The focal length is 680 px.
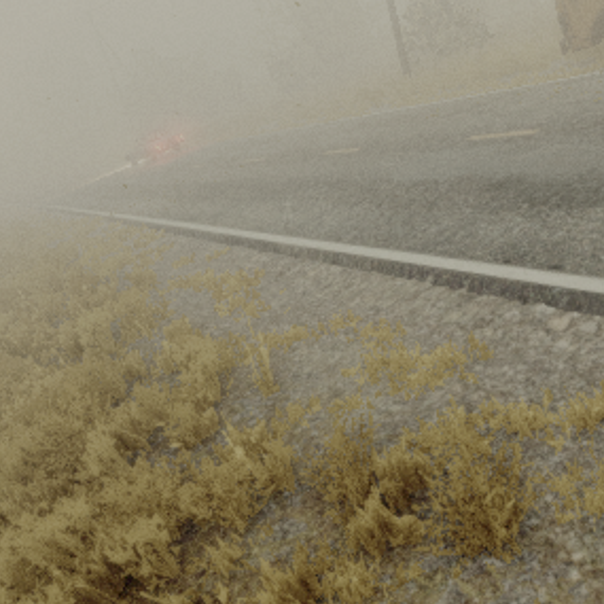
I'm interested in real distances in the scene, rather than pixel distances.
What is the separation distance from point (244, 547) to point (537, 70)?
49.2 ft

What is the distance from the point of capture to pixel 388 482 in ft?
13.8

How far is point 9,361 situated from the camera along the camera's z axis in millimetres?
10270

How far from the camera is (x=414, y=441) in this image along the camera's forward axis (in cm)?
486

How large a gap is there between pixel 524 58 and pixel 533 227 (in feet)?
39.1

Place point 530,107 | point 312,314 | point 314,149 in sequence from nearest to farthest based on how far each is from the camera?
point 312,314 < point 530,107 < point 314,149

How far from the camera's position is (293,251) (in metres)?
9.90

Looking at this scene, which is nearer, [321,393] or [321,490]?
[321,490]

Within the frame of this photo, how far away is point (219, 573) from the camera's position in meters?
4.56

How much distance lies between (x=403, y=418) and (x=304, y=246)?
4.89 meters

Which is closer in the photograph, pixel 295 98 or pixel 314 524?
pixel 314 524

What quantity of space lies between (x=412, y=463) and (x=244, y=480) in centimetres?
140

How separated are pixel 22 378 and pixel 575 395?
6.90 meters

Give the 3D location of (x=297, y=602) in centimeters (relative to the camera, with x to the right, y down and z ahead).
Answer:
(-2, 152, 376)

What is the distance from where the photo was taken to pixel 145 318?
9.35 m

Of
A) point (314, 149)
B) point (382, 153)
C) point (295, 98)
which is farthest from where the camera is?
point (295, 98)

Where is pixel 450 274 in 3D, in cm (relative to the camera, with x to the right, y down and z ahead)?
(150, -31, 686)

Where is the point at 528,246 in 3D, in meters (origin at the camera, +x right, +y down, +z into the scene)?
(2.19, -0.56, 6.53)

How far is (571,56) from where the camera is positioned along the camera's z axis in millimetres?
16104

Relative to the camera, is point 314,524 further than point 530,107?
No

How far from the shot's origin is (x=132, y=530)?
4.63 metres
